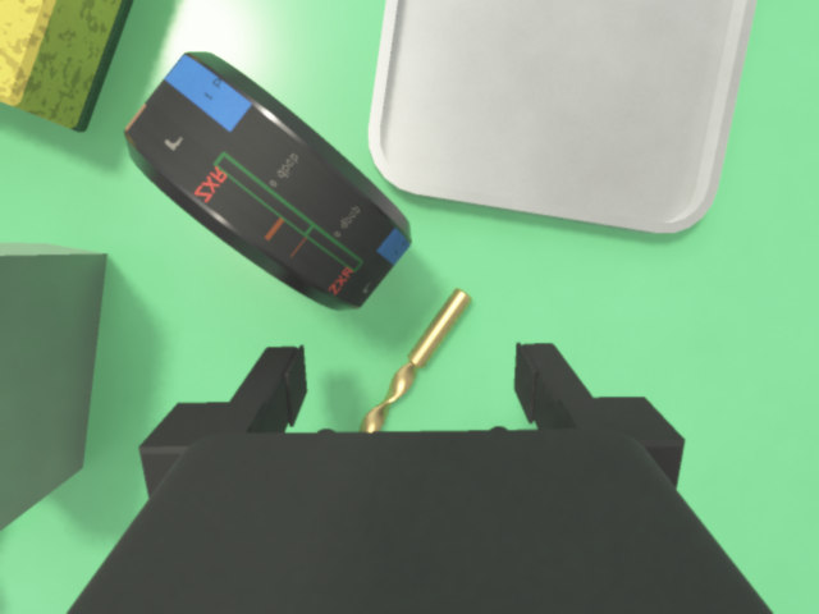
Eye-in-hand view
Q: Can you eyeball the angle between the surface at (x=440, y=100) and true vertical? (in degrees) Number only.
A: 90
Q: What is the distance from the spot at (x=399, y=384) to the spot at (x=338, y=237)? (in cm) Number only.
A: 9
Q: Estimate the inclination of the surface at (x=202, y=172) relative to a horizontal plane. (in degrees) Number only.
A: 9
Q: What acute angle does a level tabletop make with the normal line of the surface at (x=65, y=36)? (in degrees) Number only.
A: 0
